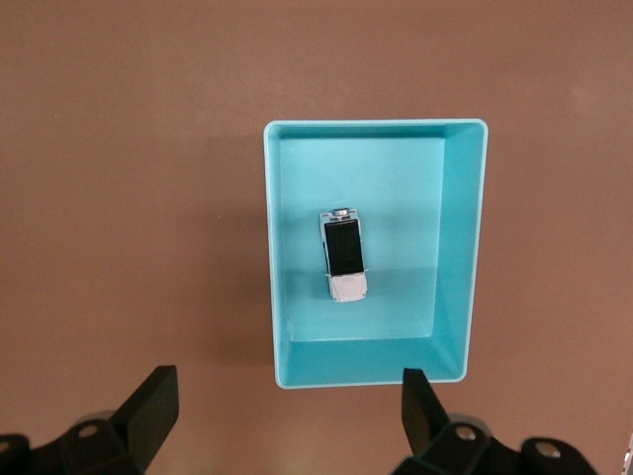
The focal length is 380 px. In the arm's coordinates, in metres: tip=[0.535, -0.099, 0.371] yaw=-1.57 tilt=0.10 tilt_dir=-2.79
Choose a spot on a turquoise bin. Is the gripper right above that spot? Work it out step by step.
Turquoise bin: pixel (409, 175)
Going straight down, the gripper lands at: (298, 226)
Error right in the image ~ 0.151 m
Error up in the image ~ 0.068 m
Image right, in the arm's axes = (cos(yaw), sin(yaw)) = (cos(-1.57), sin(-1.57)) = (0.001, -1.000)
Image up, in the arm's axes = (-sin(yaw), cos(yaw)) = (1.000, 0.001)
Move = error right * image right + error up * image up = 0.151 * (0.001, -1.000) + 0.068 * (1.000, 0.001) = (0.068, -0.151) m
Goal = tip + move = (0.535, -0.099) + (0.068, -0.151) = (0.603, -0.250) m
Distance to move = sqrt(0.068**2 + (-0.151)**2) = 0.166 m
Lined up (within 0.02 m)? 0.166 >= 0.02, so no
